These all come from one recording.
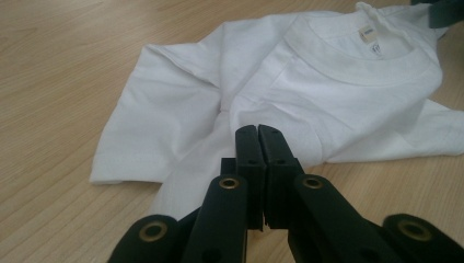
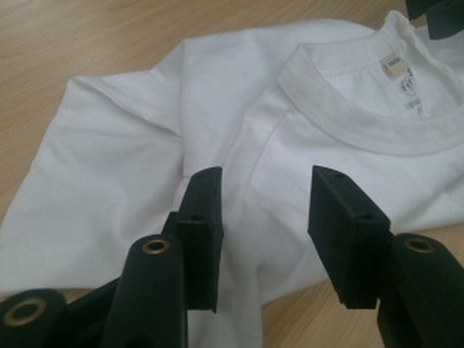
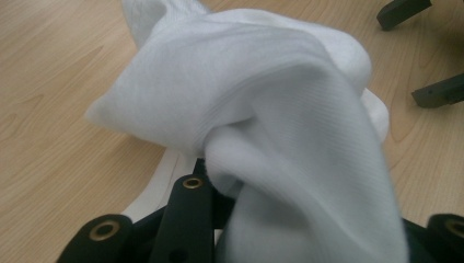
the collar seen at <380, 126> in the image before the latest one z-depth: 7.6 in
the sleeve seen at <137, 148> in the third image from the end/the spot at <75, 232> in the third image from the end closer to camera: the spot at <75, 232> in the third image from the end
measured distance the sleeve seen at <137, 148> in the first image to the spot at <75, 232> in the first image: 2.3 in
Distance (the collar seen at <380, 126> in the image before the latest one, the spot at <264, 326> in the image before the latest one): 5.2 in
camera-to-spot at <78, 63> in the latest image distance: 8.9 in
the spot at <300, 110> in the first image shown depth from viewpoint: 5.8 in
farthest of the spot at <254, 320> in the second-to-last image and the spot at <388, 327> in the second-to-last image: the spot at <254, 320> in the second-to-last image
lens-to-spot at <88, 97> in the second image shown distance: 8.1 in
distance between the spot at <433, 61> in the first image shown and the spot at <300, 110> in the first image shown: 4.4 in
